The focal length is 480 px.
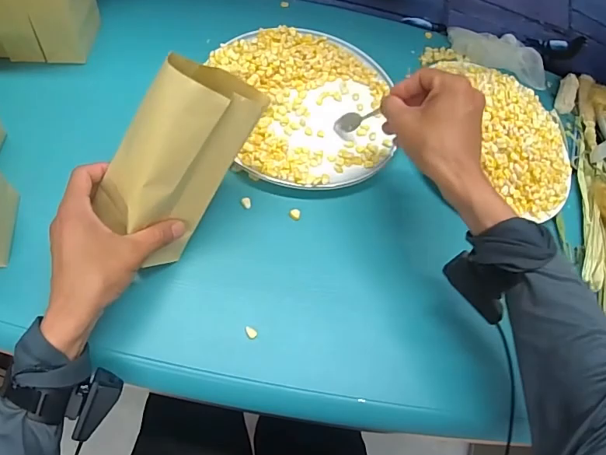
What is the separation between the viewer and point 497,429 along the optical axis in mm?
421

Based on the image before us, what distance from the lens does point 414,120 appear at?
41.4cm

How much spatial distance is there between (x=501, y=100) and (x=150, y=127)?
422 mm

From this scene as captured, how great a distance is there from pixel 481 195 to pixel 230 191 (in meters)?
0.26

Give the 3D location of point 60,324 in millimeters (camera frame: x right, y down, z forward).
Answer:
(-188, 75, 333)

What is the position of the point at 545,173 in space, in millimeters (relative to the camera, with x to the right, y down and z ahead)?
(309, -70, 544)

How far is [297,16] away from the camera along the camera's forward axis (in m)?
0.66

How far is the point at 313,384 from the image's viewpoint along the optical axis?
17.02 inches

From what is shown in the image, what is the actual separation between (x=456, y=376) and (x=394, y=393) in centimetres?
6.9

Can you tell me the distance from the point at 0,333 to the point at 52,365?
0.20 metres

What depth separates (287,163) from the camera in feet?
1.70

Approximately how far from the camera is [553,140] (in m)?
0.57

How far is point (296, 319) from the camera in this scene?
1.520ft

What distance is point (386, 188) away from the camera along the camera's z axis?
54.1 cm

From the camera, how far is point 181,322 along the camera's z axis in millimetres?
443

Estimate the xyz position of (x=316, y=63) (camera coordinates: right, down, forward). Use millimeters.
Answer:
(23, -212, 595)
